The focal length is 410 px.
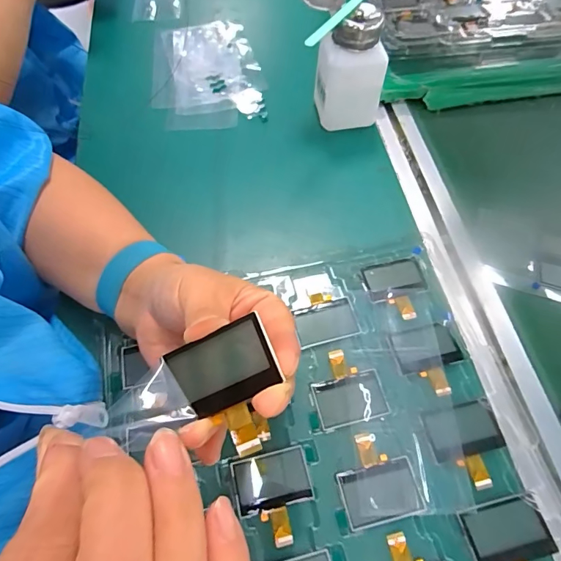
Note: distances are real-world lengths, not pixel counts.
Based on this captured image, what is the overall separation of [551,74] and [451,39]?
0.11 metres

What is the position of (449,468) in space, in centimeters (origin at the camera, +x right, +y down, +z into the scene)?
(10.3, 11.5, 26.4)

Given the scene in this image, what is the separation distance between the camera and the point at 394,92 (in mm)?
412

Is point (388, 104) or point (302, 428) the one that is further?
point (388, 104)

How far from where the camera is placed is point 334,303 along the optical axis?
31.3 centimetres

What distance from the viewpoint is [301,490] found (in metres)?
0.26

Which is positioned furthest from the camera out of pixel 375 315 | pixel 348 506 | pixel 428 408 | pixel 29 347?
pixel 375 315

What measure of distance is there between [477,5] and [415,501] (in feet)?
1.65

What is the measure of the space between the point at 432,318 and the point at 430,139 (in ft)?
0.67

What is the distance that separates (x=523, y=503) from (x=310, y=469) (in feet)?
0.41

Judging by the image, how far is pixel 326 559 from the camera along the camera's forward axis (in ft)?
0.80

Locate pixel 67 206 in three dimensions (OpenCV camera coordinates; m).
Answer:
(-0.151, -0.053, 0.283)

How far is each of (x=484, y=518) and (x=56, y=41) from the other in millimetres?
781

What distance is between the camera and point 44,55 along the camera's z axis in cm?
60.5

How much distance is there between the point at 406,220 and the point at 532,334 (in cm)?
12.6

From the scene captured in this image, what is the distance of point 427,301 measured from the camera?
31.4cm

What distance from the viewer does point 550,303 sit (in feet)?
1.07

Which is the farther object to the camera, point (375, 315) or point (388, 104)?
point (388, 104)

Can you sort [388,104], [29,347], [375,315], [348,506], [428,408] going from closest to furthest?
[29,347]
[348,506]
[428,408]
[375,315]
[388,104]

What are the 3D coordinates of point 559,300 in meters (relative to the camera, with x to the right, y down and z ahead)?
(0.214, 0.014, 0.328)

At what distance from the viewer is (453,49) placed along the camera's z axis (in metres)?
0.44

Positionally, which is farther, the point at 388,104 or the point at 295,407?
the point at 388,104

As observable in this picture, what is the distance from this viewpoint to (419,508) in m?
0.25
